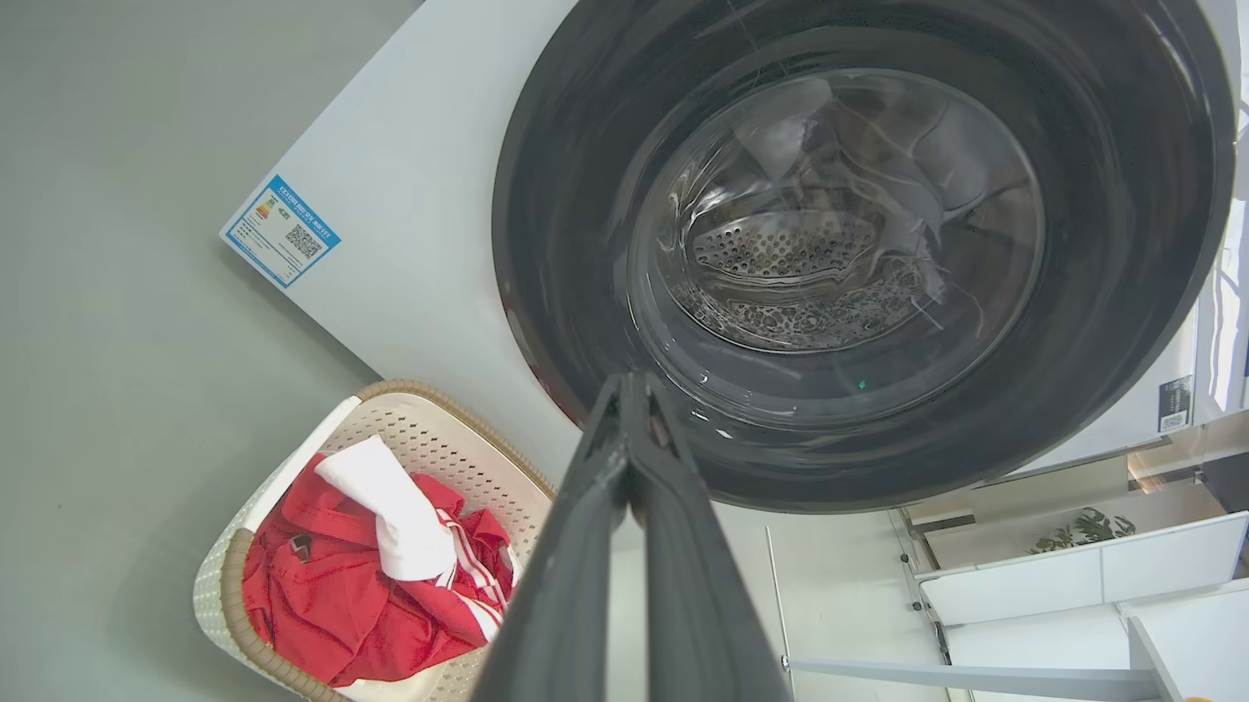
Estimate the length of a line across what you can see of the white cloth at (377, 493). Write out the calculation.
Physical size ≈ 13.5 cm
Edge pixels: (347, 448), (434, 578)
Size in pixels = √((434 - 347)² + (578 - 448)²) = 156 px
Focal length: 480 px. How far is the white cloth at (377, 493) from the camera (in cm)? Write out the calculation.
Distance from the camera = focal length × physical size / size in pixels = 480 × 13.5 / 156 = 41.5 cm
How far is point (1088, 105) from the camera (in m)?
0.251
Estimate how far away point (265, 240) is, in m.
0.440
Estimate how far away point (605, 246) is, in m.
0.376
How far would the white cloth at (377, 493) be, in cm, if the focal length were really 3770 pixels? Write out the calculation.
Distance from the camera = focal length × physical size / size in pixels = 3770 × 13.5 / 156 = 326.2 cm
